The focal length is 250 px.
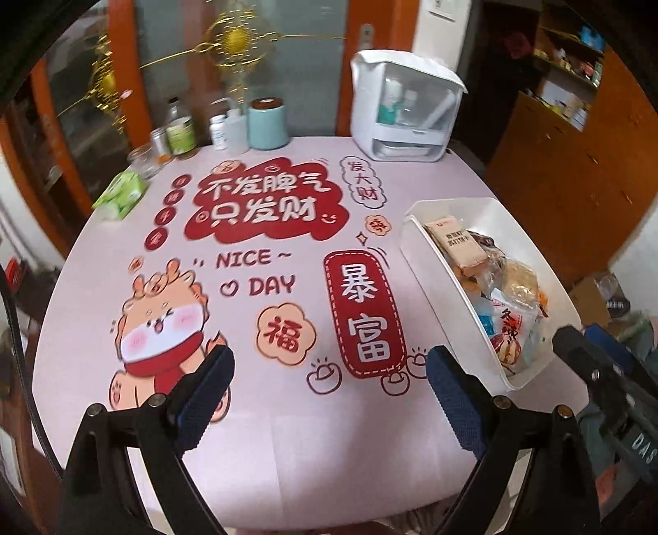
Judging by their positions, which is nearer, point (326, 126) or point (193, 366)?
point (193, 366)

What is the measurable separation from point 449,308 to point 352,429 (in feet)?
0.649

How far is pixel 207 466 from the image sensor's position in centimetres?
21.3

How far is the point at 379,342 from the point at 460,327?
0.361 feet

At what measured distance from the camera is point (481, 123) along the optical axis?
2.110m

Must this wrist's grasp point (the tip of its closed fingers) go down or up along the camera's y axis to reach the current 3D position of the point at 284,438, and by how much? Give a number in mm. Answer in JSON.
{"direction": "down", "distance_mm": 148}

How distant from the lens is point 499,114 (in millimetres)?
1784

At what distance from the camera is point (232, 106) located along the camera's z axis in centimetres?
49.0

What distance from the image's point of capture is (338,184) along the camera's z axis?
1.710 feet

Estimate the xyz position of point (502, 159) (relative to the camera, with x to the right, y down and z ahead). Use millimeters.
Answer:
(1481, -1012, 1576)

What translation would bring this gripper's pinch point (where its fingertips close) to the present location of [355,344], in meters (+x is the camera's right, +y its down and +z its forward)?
(0.038, 0.050, 0.191)

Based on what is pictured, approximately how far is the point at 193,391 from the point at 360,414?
0.245 metres

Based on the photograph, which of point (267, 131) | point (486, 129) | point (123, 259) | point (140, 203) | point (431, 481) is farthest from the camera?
point (486, 129)

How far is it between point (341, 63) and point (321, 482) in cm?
88.0

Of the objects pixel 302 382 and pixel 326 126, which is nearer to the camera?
pixel 302 382

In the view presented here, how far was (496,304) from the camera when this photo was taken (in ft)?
1.004

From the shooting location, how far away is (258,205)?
1.531ft

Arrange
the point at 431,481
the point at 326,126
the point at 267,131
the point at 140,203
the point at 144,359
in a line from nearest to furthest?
1. the point at 431,481
2. the point at 144,359
3. the point at 140,203
4. the point at 267,131
5. the point at 326,126

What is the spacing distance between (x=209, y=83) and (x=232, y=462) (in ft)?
2.748

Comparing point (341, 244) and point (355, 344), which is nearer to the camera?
point (355, 344)

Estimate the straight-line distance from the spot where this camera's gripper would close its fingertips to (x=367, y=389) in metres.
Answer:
0.193

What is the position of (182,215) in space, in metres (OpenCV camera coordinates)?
(-0.294, -0.129, 0.443)

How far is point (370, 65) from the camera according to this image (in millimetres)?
401

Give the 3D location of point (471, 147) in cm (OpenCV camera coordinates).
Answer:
(175.9, -160.7, 241.2)

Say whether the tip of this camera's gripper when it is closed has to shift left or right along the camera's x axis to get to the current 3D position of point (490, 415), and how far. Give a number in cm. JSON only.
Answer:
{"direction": "right", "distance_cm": 5.1}

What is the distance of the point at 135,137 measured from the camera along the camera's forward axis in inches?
20.63

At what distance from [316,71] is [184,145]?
1.368 ft
